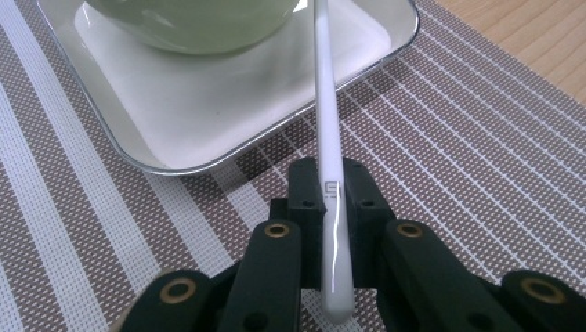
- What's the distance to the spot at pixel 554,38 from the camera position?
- About 6.6 inches.
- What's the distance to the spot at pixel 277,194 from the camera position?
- About 4.8 inches.
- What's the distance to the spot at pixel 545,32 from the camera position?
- About 6.6 inches.
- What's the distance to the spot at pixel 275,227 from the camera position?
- About 2.9 inches.
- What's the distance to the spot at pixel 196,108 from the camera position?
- About 5.4 inches.
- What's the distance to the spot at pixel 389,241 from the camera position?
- About 2.7 inches.
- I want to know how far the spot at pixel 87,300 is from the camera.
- About 4.1 inches.
